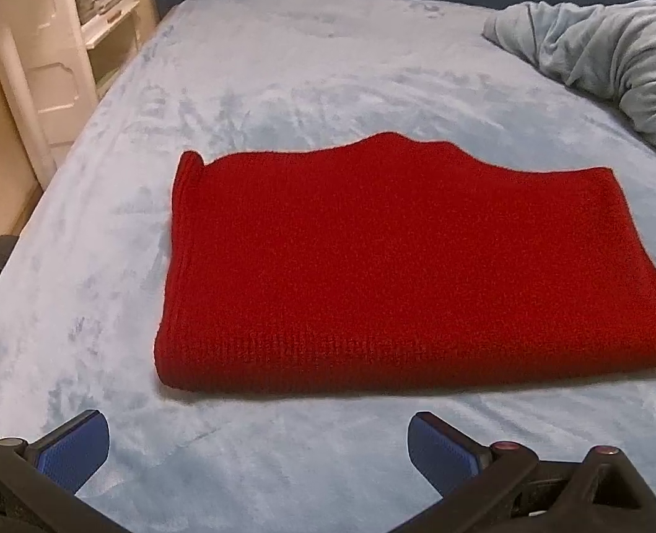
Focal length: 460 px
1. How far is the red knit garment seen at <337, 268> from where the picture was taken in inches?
Roughly 14.6 inches from the viewpoint.
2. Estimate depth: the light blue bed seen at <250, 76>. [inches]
Estimated at 29.5 inches.
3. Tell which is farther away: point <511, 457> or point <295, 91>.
That would be point <295, 91>.
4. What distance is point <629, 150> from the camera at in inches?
Estimated at 27.6 inches.
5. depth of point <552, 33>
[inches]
That's 34.7 inches.
